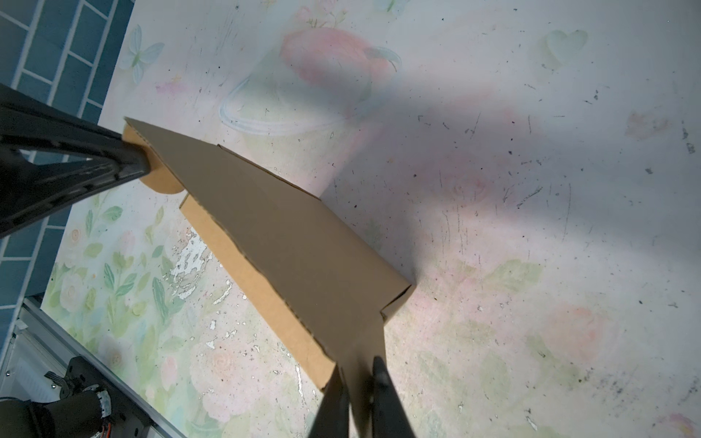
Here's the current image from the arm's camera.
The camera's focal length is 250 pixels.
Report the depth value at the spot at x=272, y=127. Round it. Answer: Looks like 35 cm.
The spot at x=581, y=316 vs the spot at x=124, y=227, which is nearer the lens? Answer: The spot at x=581, y=316 is nearer.
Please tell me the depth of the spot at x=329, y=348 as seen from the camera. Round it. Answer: 8 cm.
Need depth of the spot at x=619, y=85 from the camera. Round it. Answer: Maybe 23 cm.
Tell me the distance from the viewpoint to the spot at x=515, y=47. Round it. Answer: Approximately 26 cm.
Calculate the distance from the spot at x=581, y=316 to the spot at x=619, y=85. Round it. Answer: It comes to 20 cm.
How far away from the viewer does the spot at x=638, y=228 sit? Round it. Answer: 21 cm, roughly.
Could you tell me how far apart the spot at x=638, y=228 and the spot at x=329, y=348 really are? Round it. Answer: Best guess: 29 cm.
